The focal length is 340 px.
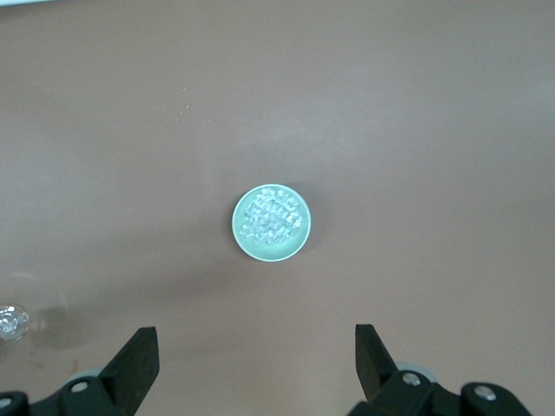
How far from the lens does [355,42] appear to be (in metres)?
0.60

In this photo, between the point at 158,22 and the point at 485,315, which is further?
the point at 485,315

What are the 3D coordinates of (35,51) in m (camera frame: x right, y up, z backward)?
(-0.421, 0.272, -0.573)

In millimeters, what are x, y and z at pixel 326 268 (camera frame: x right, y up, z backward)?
(90, -112, -641)

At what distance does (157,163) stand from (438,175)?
523 millimetres

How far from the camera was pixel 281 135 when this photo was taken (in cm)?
61.0

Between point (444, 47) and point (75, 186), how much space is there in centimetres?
71.7

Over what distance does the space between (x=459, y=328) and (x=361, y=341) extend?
0.65 m

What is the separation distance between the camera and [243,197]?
22.32 inches

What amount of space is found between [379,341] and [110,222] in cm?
59.5

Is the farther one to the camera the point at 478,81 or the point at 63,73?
the point at 478,81

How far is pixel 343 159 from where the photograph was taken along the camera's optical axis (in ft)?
2.04

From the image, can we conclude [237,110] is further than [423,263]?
No

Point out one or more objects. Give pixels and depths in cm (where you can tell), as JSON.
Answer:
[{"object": "bowl", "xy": [270, 256], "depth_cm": 58.6}, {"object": "ice", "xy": [270, 217], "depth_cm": 59.6}, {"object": "glass", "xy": [10, 322]}]

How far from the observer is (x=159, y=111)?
595mm

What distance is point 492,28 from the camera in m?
0.61

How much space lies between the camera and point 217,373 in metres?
0.65

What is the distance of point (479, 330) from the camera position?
67.3cm
